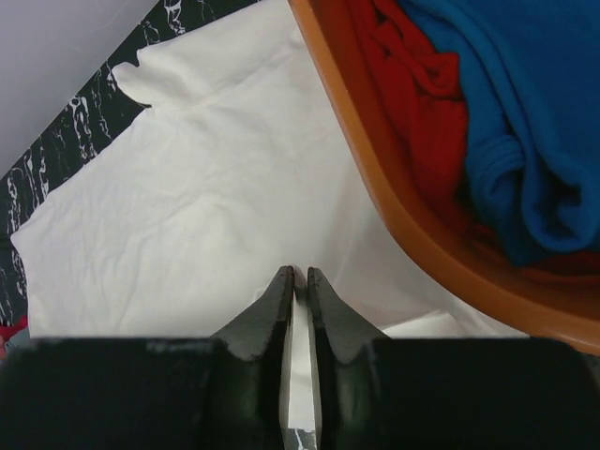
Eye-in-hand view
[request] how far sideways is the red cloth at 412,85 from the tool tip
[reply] Right by 4.1 cm.
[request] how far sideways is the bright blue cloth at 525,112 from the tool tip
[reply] Right by 6.8 cm.
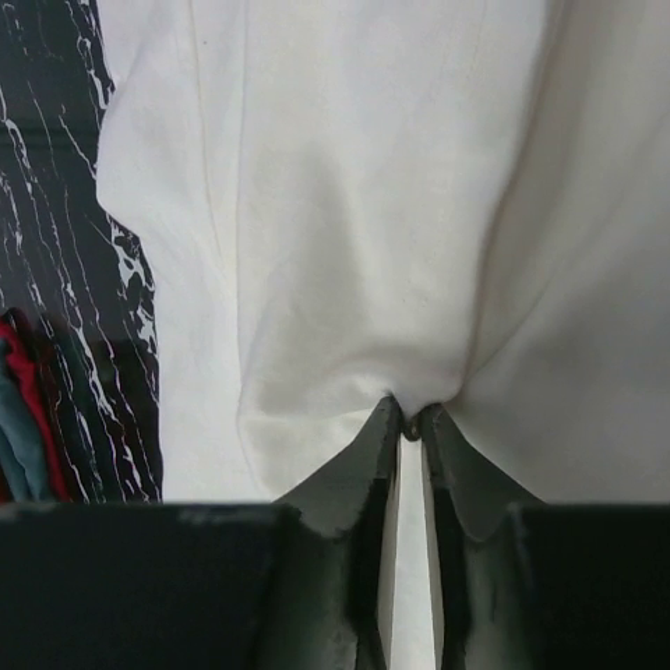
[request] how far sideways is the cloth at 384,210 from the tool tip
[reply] Left by 0.6 cm.
